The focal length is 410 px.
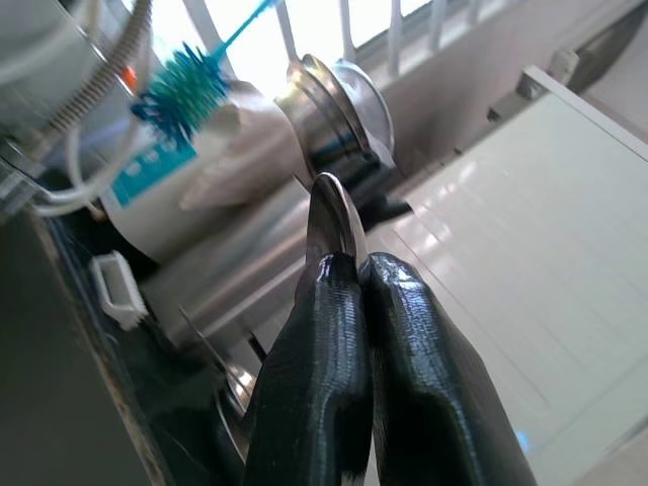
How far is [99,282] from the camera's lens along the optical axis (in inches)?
14.77

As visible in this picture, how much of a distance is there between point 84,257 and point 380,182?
1.105ft

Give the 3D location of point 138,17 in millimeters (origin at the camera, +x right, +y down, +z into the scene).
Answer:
(-126, -154, 268)

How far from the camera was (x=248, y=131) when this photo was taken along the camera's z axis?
0.464 m

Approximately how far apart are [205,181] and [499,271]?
1.923ft

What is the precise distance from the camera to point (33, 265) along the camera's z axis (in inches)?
14.02

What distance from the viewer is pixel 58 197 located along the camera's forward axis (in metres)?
0.341

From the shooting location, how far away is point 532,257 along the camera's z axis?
2.556 ft

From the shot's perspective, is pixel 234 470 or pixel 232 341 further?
pixel 232 341

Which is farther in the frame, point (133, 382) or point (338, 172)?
point (338, 172)

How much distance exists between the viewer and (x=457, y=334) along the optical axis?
6.6cm

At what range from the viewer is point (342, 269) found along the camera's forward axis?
0.081m

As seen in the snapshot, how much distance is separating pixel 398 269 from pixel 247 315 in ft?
1.377

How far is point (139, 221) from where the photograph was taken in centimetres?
45.1

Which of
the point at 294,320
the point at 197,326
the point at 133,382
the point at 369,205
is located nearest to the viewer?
the point at 294,320

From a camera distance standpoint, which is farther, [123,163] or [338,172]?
[338,172]

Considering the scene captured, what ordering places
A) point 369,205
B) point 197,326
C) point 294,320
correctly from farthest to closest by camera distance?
point 369,205 > point 197,326 > point 294,320

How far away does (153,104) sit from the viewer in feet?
1.078

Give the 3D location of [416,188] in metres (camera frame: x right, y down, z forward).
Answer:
(0.190, -0.122, 0.846)

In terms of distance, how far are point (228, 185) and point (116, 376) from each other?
0.759ft

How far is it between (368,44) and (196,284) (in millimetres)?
775

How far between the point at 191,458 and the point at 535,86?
98.1 cm

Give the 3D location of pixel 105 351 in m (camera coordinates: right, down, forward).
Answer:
(-0.184, 0.087, 0.336)
